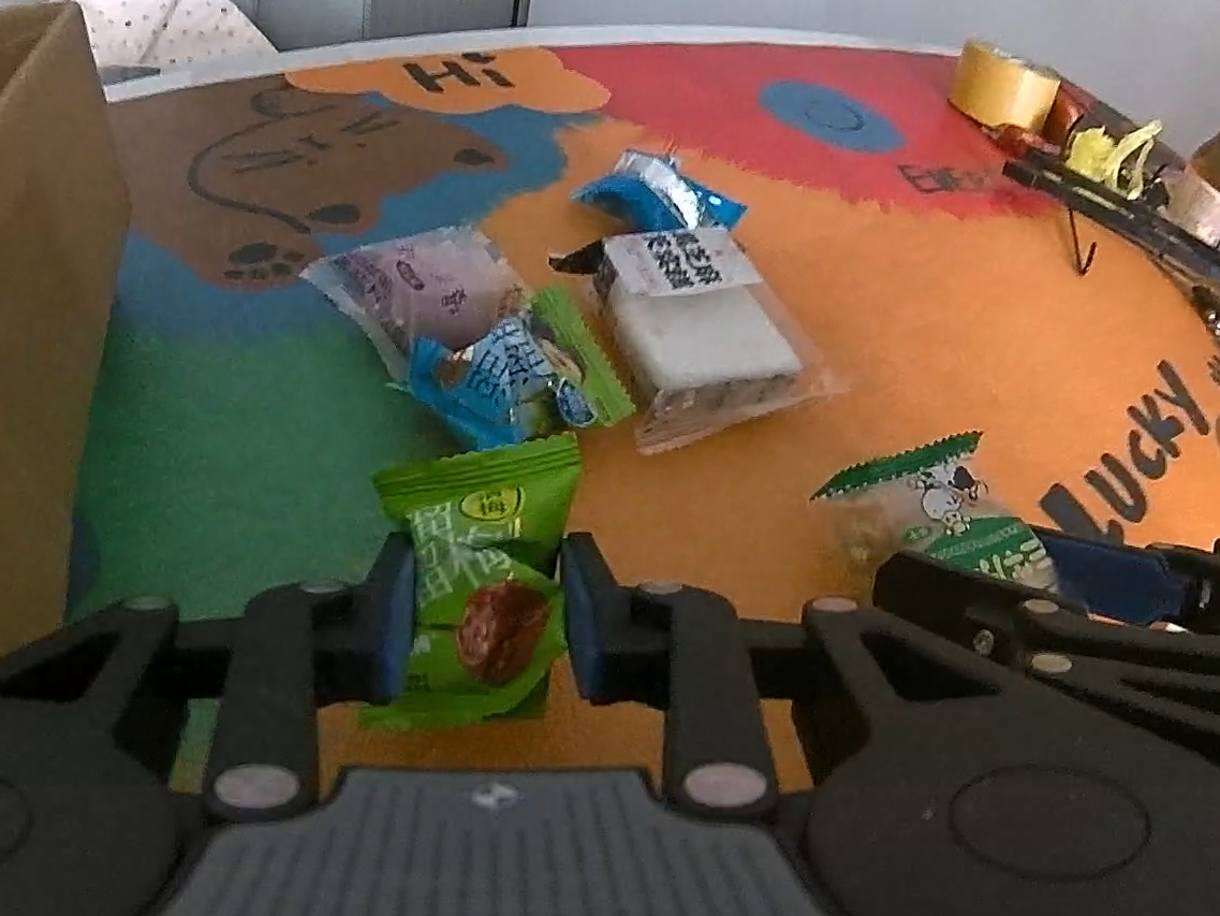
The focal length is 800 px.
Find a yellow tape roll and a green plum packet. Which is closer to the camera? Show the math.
Yellow tape roll: at (997, 87), depth ≈ 46.3 cm
Green plum packet: at (485, 518), depth ≈ 14.9 cm
Comparison: 14.9 < 46.3
Closer: green plum packet
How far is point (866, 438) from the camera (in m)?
0.240
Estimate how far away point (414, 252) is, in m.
0.243
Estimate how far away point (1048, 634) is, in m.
0.111
